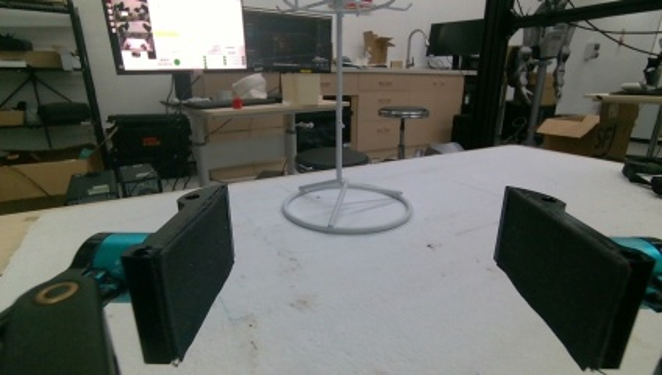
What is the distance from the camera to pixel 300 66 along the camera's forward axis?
197.5cm

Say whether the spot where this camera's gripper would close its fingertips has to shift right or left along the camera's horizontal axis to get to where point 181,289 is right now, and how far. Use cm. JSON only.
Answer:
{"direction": "left", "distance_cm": 4.0}

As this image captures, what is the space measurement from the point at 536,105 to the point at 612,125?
1324 mm

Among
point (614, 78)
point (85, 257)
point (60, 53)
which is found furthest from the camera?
point (614, 78)

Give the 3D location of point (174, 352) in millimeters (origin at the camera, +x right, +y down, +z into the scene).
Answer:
(-31, 33, 67)

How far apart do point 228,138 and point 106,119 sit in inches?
52.94

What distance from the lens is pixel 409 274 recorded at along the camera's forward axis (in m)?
0.24

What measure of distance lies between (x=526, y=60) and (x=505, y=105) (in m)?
0.46

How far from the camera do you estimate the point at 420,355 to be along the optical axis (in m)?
0.17

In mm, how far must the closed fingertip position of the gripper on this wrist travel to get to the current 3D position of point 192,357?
127

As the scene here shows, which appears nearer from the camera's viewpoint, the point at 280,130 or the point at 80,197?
the point at 80,197

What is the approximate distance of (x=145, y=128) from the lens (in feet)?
7.93

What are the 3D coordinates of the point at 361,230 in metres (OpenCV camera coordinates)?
(0.027, 0.039, 0.305)

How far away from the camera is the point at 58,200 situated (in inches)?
76.19

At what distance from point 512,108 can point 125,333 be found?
154.68 inches

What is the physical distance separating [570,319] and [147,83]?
3086mm

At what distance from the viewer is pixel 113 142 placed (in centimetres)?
235.7

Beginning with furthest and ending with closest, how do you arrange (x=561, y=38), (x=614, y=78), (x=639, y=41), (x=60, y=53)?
1. (x=614, y=78)
2. (x=639, y=41)
3. (x=561, y=38)
4. (x=60, y=53)

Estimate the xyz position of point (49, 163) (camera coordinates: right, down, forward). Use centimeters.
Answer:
(-163.7, -13.9, 195.0)

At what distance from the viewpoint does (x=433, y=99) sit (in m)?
3.36

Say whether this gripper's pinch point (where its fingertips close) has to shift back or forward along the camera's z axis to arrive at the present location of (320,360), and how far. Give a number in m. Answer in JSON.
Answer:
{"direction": "forward", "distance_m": 0.057}

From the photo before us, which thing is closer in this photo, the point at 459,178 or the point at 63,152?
the point at 459,178

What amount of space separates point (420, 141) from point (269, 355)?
11.291ft

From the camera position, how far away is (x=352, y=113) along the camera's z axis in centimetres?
296.2

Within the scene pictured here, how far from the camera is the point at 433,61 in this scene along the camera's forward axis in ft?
11.71

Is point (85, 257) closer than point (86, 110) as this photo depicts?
Yes

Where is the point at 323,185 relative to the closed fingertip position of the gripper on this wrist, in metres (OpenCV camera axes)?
(-0.019, -0.010, 0.308)
